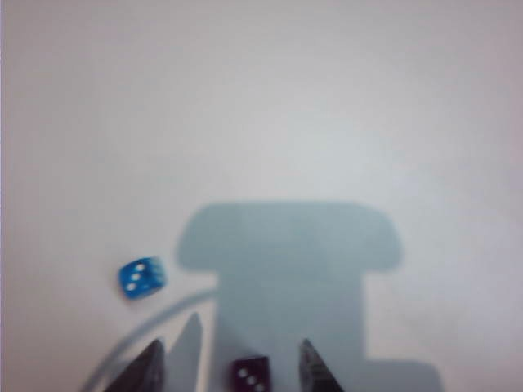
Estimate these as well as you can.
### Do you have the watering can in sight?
no

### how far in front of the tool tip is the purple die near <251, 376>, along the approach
about 0.4 inches

